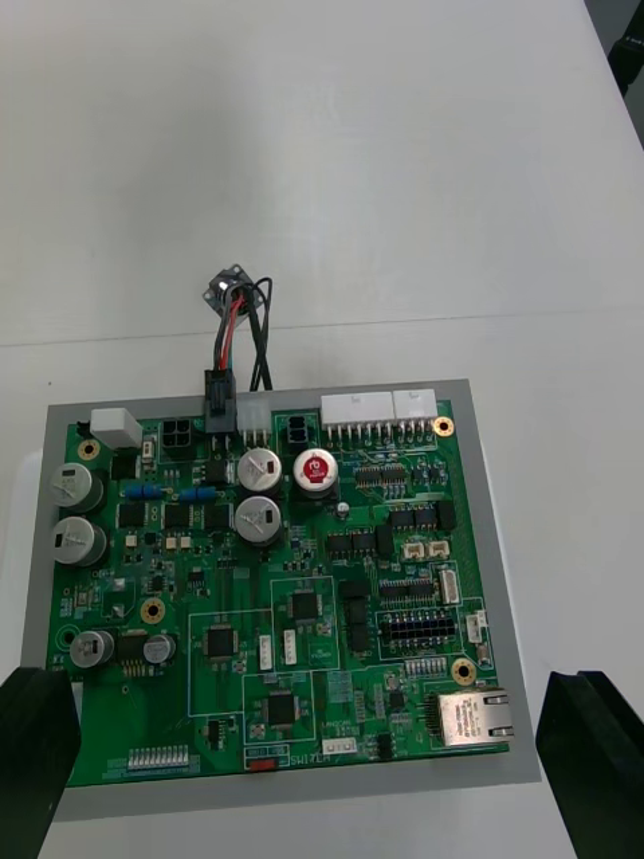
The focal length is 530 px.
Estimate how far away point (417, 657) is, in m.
0.205
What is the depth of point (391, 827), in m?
0.301
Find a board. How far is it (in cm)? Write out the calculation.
Position in the image: (309, 646)
Endpoints: (51, 606), (479, 574)
Apparent size = √((479 − 51)² + (606 − 574)²) = 429 px
Real size ≈ 17.5 cm
Distance from the camera = focal length × real size ÷ apparent size = 530 × 17.5 ÷ 429 = 21.6 cm
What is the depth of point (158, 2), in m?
0.576
